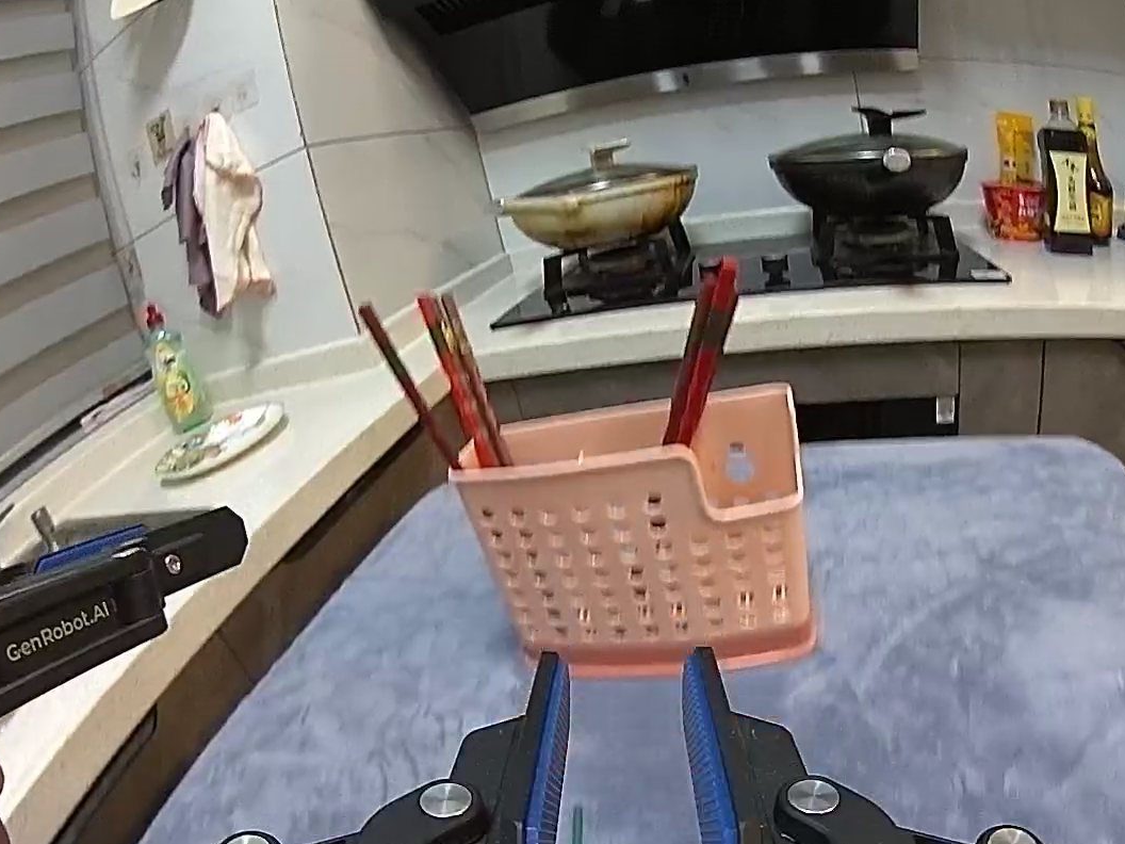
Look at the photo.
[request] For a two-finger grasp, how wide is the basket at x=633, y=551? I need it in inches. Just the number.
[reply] 7.0
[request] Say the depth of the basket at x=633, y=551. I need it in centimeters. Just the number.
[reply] 35.6
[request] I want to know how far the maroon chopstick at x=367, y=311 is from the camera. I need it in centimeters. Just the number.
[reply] 31.0
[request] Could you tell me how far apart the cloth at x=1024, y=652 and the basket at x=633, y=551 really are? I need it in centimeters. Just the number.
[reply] 23.8
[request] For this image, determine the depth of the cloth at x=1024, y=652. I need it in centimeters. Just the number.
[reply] 32.9
